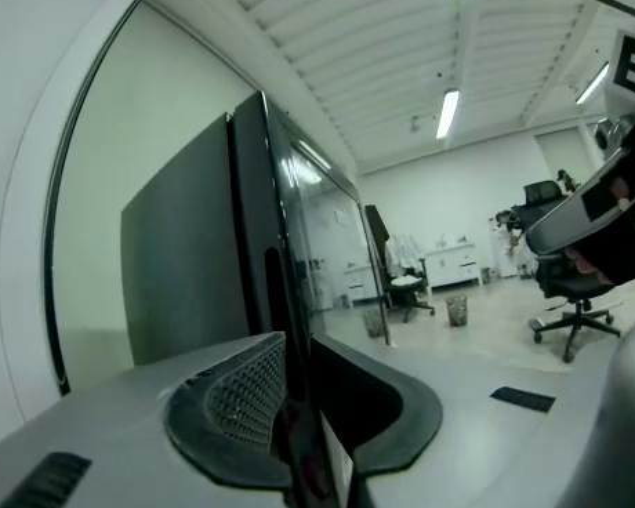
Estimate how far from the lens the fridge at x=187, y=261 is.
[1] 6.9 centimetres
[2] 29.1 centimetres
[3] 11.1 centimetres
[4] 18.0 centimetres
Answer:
4
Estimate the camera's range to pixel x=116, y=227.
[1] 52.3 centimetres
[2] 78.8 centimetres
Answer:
1
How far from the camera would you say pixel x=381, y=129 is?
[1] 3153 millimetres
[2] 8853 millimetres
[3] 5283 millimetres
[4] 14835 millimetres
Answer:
1
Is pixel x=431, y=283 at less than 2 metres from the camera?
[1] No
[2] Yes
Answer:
1
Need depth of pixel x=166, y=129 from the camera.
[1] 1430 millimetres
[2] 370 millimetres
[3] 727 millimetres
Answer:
3
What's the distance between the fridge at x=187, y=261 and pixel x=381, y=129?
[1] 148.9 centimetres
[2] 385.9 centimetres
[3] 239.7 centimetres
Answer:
2
